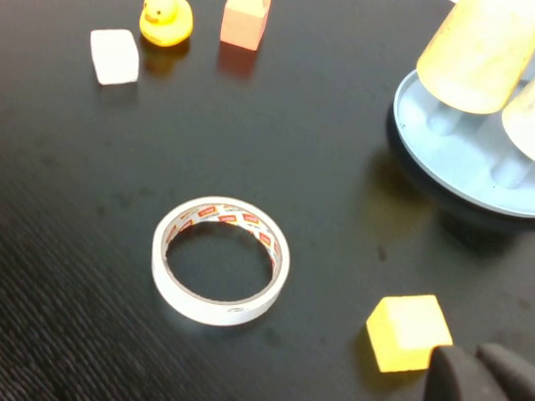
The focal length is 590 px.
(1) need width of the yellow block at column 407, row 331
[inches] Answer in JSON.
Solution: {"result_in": 2}
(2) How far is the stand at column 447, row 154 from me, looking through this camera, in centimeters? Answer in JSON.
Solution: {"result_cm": 48}
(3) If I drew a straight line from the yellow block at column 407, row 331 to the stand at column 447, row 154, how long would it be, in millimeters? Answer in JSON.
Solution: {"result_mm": 192}
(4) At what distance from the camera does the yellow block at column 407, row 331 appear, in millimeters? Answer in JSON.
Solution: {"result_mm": 343}
